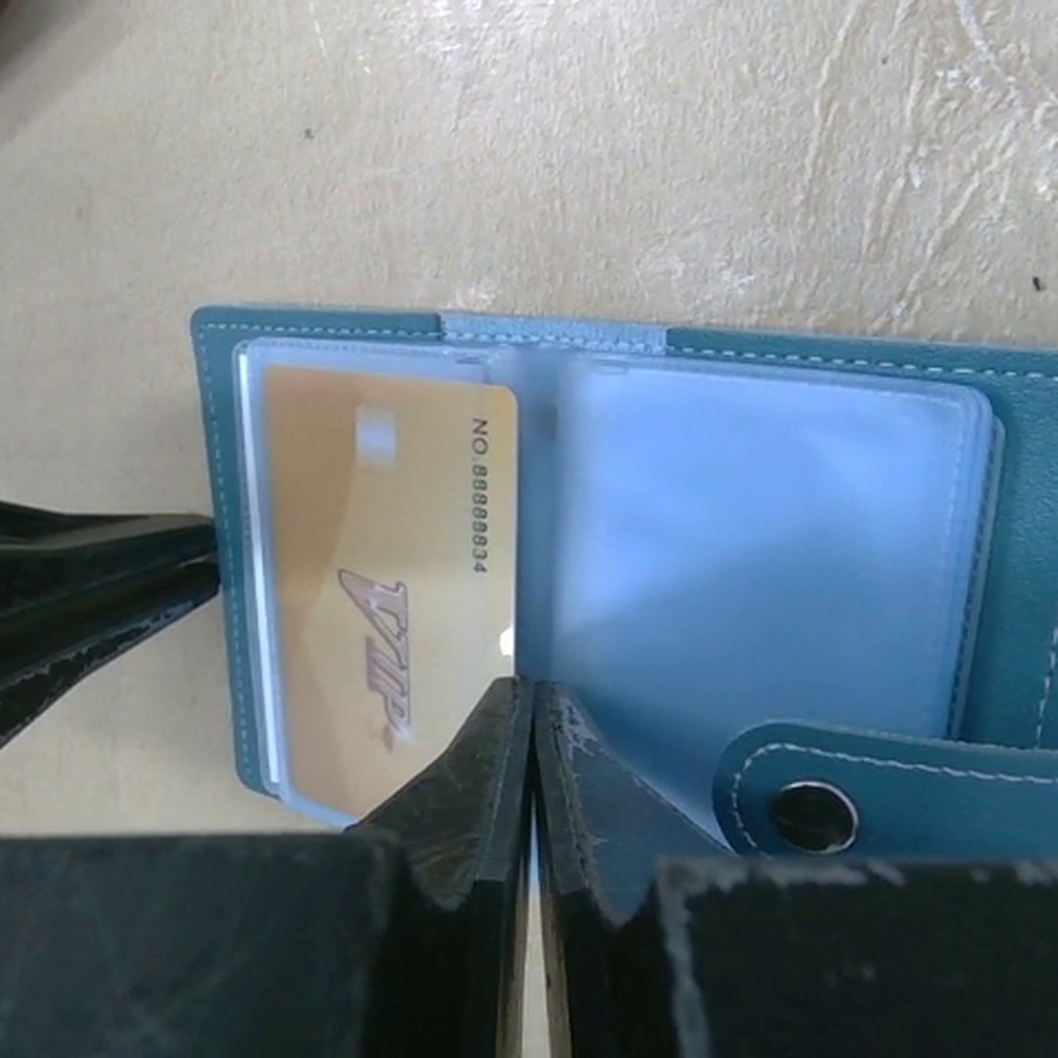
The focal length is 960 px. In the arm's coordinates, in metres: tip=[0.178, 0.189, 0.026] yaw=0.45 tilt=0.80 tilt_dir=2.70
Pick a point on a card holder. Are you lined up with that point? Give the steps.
Card holder: pixel (1019, 787)
Where the gripper would land if it went straight down: (595, 675)
Gap right in the picture ≈ 0.069 m
Gap up in the picture ≈ 0.009 m (measured in the arm's xy plane; from this camera angle, the point appears below the landing spot)
Picture right, in the arm's axes = (cos(yaw), sin(yaw)) = (cos(0.45), sin(0.45)) = (0.900, 0.435)
Picture up, in the arm's axes = (-sin(yaw), cos(yaw)) = (-0.435, 0.900)
Move = gap right · picture right + gap up · picture up = 0.069 · (0.900, 0.435) + 0.009 · (-0.435, 0.900) = (0.058, 0.038) m
Target = tip + move = (0.178, 0.189) + (0.058, 0.038) = (0.236, 0.227) m
Distance to move = √(0.058² + 0.038²) = 0.069 m
Lined up (within 0.02 m)? 0.069 ≥ 0.02, so no
